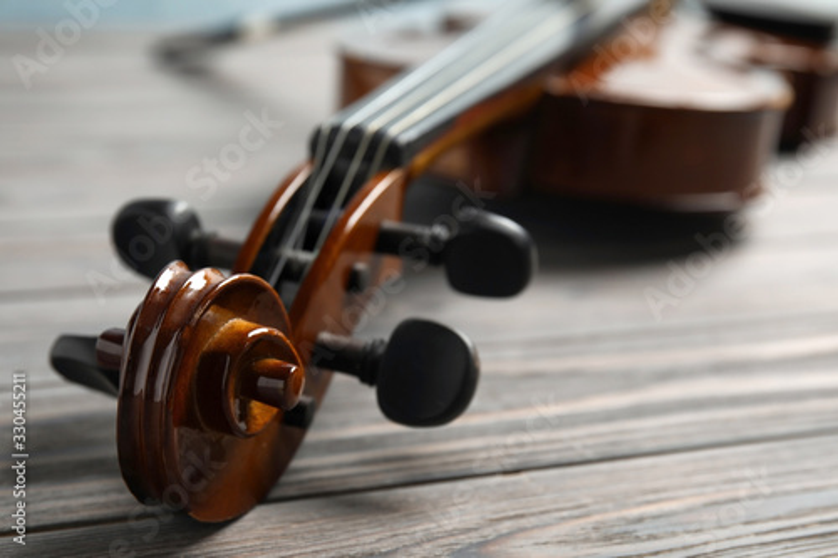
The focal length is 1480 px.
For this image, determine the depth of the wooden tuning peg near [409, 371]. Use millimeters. 311 millimeters
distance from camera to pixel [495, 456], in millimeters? 351 millimeters
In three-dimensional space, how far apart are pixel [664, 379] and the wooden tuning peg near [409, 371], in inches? 4.4 inches
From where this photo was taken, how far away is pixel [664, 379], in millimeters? 399 millimeters
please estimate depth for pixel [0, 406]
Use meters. 0.354 meters
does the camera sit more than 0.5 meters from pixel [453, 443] No
